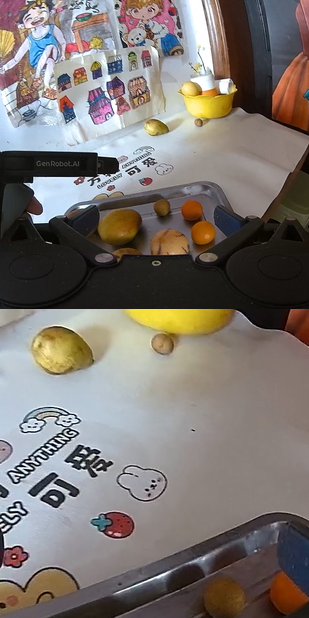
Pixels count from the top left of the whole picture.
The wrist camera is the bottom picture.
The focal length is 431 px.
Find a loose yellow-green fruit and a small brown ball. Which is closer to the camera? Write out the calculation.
Loose yellow-green fruit: at (61, 349), depth ≈ 44.6 cm
Small brown ball: at (163, 344), depth ≈ 54.1 cm
Comparison: 44.6 < 54.1
Closer to the camera: loose yellow-green fruit
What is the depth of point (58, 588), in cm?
26.5
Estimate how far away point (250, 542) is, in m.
0.307
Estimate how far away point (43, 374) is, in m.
0.471
